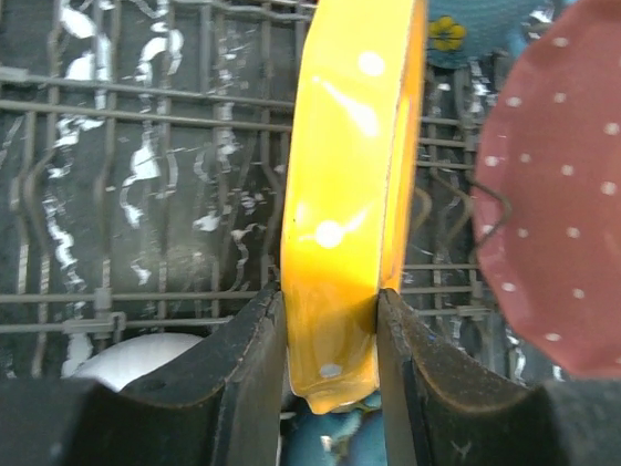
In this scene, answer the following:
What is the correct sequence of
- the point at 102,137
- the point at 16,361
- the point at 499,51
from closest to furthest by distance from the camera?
the point at 16,361 → the point at 102,137 → the point at 499,51

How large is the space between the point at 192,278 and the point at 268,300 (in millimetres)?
162

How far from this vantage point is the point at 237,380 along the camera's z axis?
0.252 feet

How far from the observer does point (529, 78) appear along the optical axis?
28.0 centimetres

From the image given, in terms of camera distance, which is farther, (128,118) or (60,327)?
(128,118)

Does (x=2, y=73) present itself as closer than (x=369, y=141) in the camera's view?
No

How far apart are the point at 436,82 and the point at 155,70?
0.621 feet

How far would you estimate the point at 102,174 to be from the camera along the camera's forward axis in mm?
273

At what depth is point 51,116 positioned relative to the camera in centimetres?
26.8

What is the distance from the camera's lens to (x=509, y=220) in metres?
0.314

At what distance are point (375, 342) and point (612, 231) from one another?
17.6 cm

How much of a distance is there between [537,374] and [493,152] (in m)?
0.165

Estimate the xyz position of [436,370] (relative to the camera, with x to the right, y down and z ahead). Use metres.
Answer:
(0.022, 0.024, 0.081)

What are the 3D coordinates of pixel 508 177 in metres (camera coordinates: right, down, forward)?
(0.133, -0.037, 0.312)

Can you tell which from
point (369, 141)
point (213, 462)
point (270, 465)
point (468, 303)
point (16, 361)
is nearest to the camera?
point (213, 462)

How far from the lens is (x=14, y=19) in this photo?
0.887ft

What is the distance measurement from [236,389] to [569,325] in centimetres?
24.7

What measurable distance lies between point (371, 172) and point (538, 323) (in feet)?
0.685

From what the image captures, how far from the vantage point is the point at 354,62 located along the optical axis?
0.416ft

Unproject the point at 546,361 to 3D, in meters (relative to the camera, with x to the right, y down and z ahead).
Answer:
(0.174, 0.095, 0.341)

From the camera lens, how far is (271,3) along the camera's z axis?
311 millimetres

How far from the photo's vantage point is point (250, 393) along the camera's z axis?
0.261ft

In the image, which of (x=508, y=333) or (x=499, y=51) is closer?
(x=508, y=333)
